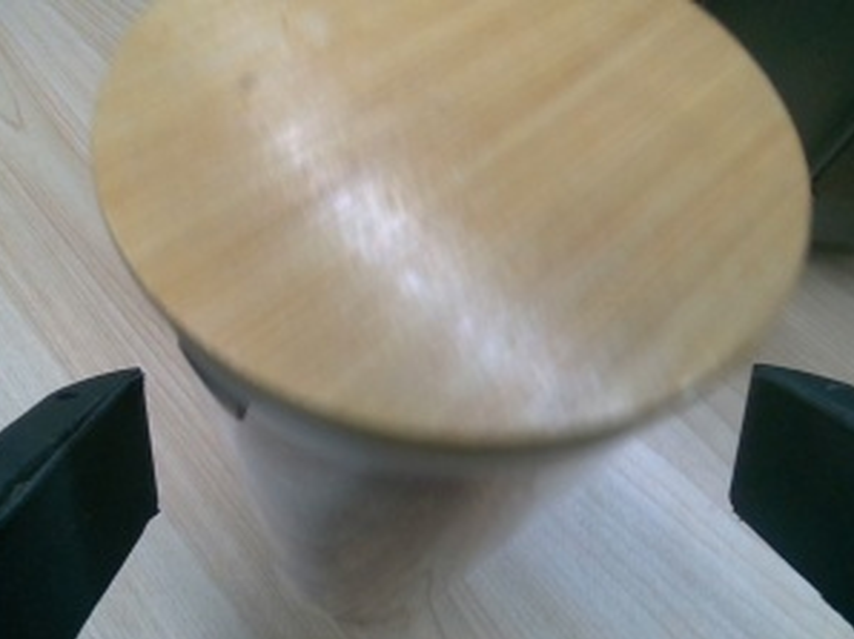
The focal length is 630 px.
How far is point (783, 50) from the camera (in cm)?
17.5
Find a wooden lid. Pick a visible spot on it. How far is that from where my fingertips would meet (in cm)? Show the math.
Where the fingertips would meet: pixel (432, 380), depth ≈ 11.2 cm
Wooden lid: pixel (457, 202), depth ≈ 5.5 cm
Forward = object depth - fingertip depth = 5.5 - 11.2 = -5.7 cm
Right of the fingertips ≈ -0.2 cm
Down from the fingertips ≈ -1.9 cm
Straight-line distance = √(forward² + right² + down²) = √((-5.7)² + (-0.2)² + (-1.9)²) = 6.0 cm
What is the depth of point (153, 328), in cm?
21.9
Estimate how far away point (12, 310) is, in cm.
21.8
